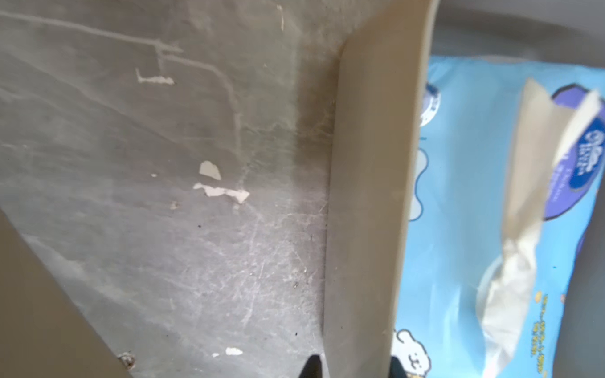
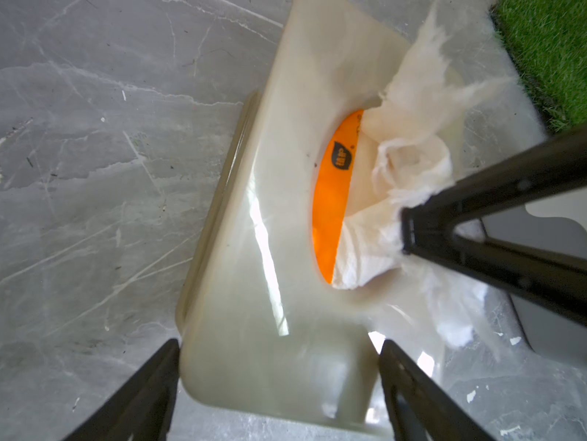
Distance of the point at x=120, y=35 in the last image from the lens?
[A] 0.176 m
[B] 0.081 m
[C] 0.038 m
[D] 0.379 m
A
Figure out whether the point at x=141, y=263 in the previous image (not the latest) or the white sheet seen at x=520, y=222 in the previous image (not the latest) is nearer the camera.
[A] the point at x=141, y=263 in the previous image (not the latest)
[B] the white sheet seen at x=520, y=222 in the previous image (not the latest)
B
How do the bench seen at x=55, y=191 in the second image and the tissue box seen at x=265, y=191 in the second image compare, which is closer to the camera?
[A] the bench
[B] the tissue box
B
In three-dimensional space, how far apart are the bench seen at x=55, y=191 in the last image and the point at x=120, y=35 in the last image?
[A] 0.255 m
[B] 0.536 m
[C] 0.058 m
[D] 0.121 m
D
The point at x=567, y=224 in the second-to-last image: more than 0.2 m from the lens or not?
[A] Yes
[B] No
B
